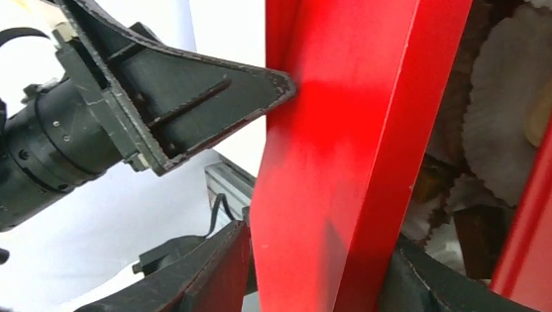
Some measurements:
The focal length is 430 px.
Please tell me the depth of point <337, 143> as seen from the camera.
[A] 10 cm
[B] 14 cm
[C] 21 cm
[B] 14 cm
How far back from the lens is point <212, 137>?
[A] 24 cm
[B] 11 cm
[A] 24 cm
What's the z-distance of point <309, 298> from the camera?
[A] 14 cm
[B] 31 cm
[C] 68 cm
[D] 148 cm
[A] 14 cm
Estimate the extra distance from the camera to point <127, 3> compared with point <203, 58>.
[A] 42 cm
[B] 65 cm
[A] 42 cm
